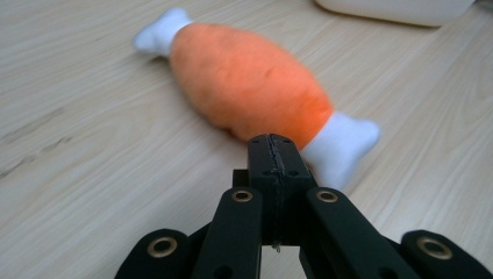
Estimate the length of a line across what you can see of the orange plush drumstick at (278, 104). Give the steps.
Physical span ≈ 17.9 cm
Endpoints: (147, 27), (364, 154)
Apparent span = sqrt((364 - 147)^2 + (154 - 27)^2) = 251 px
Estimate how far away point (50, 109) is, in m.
0.184
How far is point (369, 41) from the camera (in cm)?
26.2
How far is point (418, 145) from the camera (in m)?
0.200
